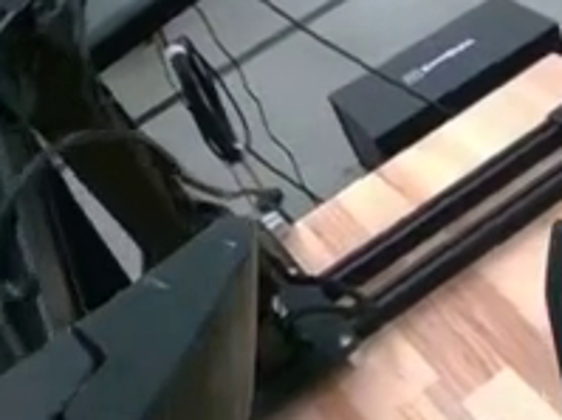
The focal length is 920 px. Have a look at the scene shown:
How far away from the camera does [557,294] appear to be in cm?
10.1

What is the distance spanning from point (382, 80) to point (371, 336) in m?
1.60

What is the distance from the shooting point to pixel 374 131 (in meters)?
2.13

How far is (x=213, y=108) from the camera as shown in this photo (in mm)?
1711

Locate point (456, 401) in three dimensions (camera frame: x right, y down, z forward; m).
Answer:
(0.125, 0.135, 0.669)

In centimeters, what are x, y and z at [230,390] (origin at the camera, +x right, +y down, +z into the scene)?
(-0.5, 1.7, 9.3)

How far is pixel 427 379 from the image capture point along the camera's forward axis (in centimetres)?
69.4

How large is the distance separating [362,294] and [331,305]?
0.112 ft

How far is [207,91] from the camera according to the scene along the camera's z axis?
5.589 ft

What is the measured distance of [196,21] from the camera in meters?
3.55

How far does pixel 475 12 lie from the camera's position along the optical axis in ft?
7.64

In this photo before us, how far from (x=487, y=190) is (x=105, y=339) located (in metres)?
0.74

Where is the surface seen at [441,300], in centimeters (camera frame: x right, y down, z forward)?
(12.9, 7.1, 74.4)

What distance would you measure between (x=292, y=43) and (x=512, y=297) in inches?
97.40

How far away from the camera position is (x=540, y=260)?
729 mm

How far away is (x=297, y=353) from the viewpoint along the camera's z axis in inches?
28.87

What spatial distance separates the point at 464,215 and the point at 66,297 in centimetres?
45.4

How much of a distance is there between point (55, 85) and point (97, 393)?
0.45 meters
